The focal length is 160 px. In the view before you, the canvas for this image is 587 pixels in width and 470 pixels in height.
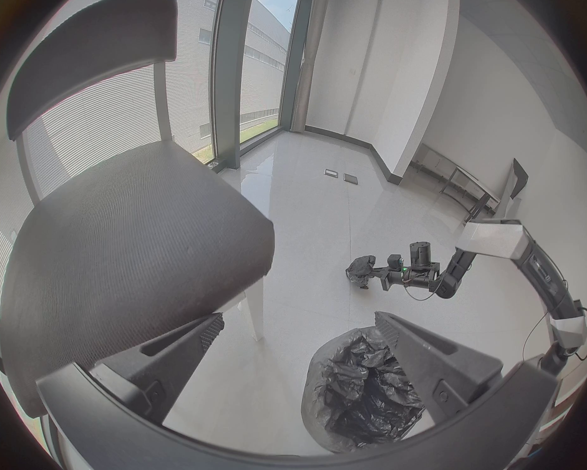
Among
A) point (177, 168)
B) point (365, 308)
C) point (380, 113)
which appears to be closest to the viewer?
point (177, 168)

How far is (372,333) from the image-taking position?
0.828 ft

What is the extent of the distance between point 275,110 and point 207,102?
135.3 centimetres

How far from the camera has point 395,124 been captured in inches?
56.26

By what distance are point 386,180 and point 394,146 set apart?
0.43 meters

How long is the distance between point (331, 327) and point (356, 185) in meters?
1.06

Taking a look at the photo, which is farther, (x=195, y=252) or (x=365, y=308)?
(x=365, y=308)

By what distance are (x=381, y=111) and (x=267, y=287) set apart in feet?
8.93

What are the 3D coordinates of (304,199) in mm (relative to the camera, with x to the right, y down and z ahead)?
(64, -204, 935)

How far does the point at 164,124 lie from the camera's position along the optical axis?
23.6 cm

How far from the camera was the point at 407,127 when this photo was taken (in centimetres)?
114.8

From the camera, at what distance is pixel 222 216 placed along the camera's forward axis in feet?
0.39

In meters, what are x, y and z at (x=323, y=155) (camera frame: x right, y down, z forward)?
(0.309, -0.815, 1.558)

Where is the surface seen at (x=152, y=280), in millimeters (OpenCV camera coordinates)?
(-81, 26, 73)

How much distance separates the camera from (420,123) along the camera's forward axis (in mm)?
989

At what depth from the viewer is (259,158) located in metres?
1.25

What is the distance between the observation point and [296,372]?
0.37 metres

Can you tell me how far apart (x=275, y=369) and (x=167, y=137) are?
2.049 ft

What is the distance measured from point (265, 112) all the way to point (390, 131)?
1.46m

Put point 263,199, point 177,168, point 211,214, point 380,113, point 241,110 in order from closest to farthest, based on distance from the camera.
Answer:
1. point 211,214
2. point 177,168
3. point 263,199
4. point 241,110
5. point 380,113

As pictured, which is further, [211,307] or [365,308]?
[365,308]

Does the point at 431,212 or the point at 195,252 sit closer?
the point at 195,252

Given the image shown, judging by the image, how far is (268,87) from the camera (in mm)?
1346
